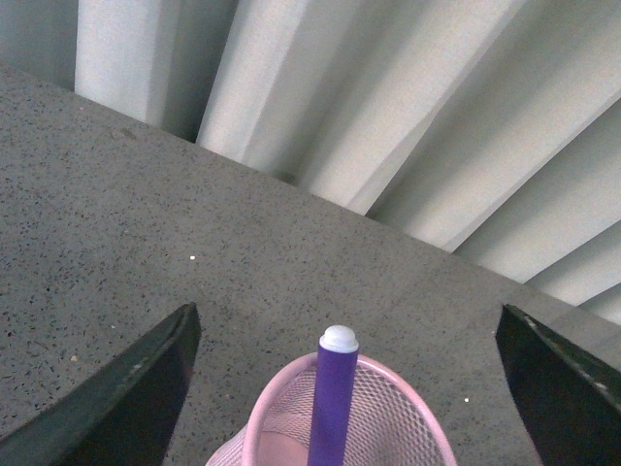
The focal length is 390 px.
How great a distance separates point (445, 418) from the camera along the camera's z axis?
29.6cm

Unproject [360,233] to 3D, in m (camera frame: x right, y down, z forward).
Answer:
(0.053, -0.006, 0.413)

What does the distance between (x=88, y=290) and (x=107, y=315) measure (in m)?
0.020

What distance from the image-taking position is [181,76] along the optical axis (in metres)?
0.362

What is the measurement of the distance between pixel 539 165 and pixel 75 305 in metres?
0.407

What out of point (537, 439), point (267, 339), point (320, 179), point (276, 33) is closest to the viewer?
point (537, 439)

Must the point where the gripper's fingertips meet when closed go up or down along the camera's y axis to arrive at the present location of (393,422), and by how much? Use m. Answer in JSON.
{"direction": "down", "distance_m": 0.056}

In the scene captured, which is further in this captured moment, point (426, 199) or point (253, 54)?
point (426, 199)

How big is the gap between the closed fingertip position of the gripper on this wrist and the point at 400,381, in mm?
73

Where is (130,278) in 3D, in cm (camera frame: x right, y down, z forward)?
(-11.6, 2.5, 25.0)

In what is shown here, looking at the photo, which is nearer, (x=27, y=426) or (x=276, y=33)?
(x=27, y=426)

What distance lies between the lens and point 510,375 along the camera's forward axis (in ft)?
0.310

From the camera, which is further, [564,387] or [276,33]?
[276,33]

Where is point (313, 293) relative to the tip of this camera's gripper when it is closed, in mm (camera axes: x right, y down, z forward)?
(-6, 24, 218)

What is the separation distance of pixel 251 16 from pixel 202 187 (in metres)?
0.145

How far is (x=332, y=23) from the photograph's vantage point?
12.48 inches

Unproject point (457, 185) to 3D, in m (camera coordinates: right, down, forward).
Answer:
(0.157, -0.057, 0.413)

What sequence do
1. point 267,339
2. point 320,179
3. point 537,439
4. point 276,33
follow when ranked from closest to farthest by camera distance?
point 537,439 < point 267,339 < point 276,33 < point 320,179

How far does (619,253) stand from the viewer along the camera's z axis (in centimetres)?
47.4

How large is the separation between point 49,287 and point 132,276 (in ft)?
0.152

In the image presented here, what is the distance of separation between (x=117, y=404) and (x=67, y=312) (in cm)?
18.6

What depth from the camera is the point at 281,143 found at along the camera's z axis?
15.88 inches

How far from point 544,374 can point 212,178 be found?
0.322 metres

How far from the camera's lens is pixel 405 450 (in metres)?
0.159

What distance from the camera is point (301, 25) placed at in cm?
29.8

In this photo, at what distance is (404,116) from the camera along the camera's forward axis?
0.357 metres

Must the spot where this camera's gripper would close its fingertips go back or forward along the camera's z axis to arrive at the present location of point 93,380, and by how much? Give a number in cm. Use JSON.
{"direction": "back", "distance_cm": 3.1}
